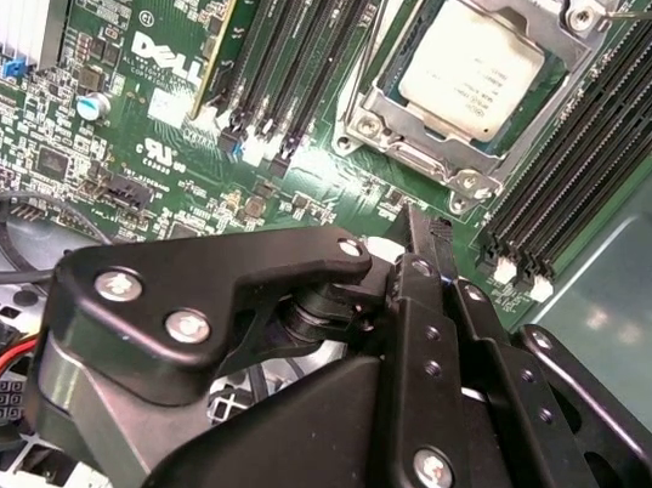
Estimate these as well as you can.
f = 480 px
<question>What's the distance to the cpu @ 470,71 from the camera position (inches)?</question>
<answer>6.8 in</answer>
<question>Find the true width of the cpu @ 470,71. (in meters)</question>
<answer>0.042 m</answer>
